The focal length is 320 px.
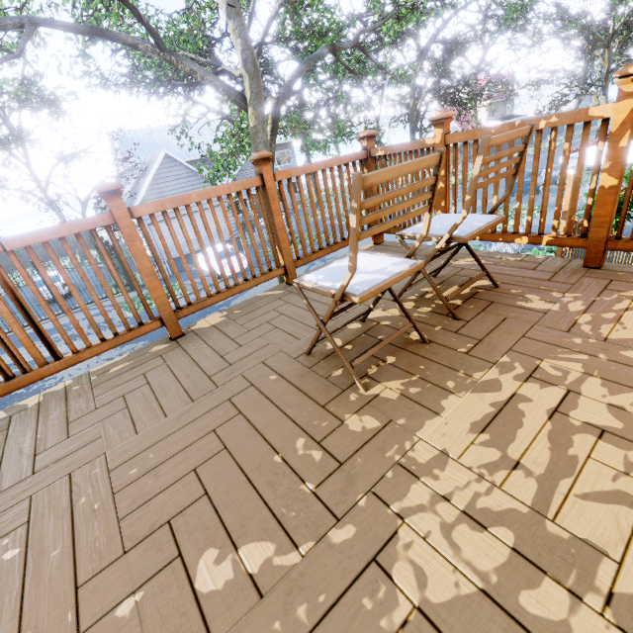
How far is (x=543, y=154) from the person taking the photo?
34188 millimetres

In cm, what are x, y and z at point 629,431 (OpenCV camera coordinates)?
(106, 39, 107)

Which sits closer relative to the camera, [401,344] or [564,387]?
[564,387]

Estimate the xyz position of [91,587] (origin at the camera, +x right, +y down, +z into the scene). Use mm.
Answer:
(-690, 830, 971)

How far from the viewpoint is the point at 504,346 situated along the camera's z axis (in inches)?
62.2

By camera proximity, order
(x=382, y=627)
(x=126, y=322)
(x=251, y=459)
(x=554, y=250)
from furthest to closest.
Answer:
1. (x=554, y=250)
2. (x=126, y=322)
3. (x=251, y=459)
4. (x=382, y=627)

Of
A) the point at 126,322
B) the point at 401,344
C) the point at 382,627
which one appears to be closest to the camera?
the point at 382,627

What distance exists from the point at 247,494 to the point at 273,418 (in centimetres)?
36

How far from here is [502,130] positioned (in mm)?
2164

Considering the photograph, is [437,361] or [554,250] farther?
[554,250]

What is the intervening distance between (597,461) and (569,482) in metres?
0.13

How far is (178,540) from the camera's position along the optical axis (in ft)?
3.43

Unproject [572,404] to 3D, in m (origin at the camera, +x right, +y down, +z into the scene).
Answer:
(0.98, 0.34, 1.21)

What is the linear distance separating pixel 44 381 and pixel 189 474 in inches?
514

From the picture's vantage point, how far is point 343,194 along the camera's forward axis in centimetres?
306

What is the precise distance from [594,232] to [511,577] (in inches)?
83.6

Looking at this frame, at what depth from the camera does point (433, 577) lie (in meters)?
0.83

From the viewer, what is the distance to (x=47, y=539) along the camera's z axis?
114 centimetres

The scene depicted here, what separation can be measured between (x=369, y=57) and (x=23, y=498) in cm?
1222

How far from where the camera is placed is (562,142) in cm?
3969

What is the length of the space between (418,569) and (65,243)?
232 centimetres

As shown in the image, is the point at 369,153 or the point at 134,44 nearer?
the point at 369,153

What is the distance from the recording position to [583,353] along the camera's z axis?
1.43 meters
